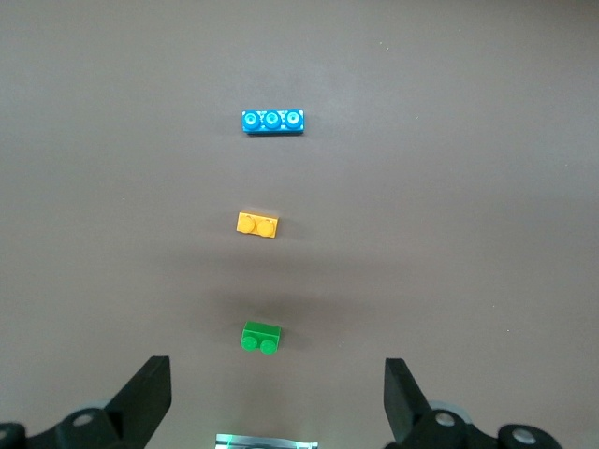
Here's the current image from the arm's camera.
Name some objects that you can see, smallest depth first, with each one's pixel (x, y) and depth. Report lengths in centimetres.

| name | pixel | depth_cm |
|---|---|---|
| blue toy brick | [255, 122] | 54.8 |
| yellow toy brick | [264, 225] | 57.6 |
| green toy brick | [255, 335] | 61.4 |

